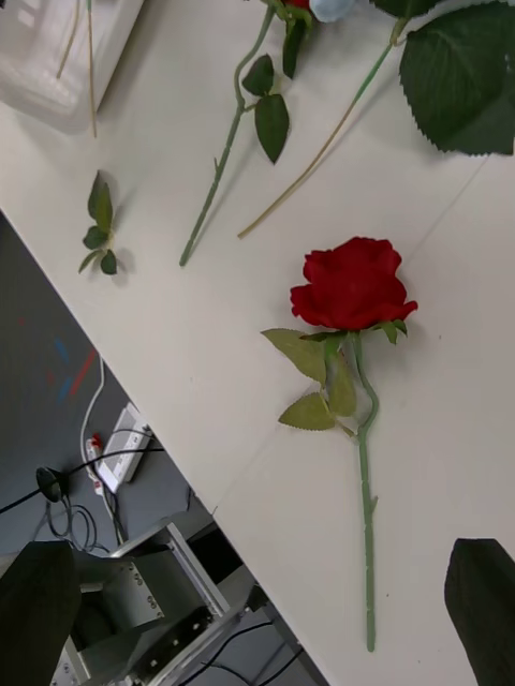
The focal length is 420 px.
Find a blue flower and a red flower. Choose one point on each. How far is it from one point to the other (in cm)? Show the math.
Blue flower: at (322, 11), depth ~ 32.0 cm
Red flower: at (356, 284), depth ~ 27.6 cm
Offset in the image plane ~ 21.8 cm
Depth offset = 32.0 - 27.6 = 4.4 cm
Total distance = sqrt(offset in the image plane**2 + depth offset**2) = sqrt(21.8**2 + 4.4**2) = 22.2 cm
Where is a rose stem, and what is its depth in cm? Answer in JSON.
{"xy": [219, 167], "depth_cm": 42.7}
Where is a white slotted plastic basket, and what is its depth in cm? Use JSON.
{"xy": [32, 44], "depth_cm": 64.8}
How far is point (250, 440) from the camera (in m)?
0.40
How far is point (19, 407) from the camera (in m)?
2.17
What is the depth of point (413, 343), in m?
0.31
